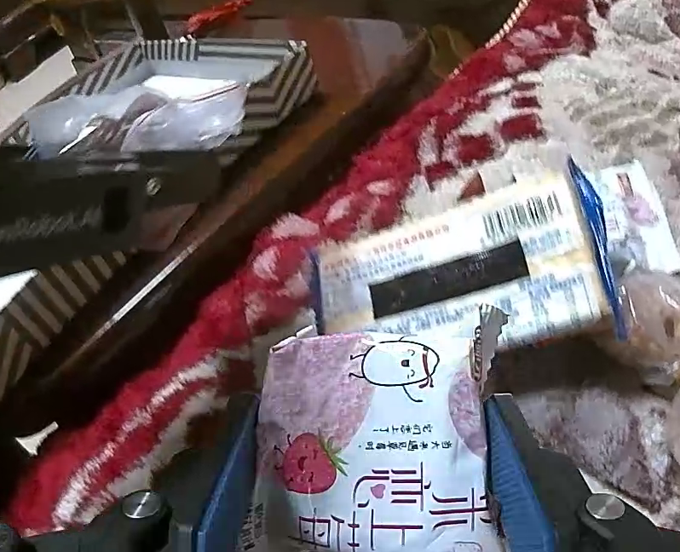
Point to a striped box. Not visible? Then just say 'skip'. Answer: column 284, row 76
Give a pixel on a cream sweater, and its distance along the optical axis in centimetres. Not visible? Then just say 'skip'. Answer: skip
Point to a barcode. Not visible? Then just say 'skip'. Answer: column 523, row 217
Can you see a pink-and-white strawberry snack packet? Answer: Yes
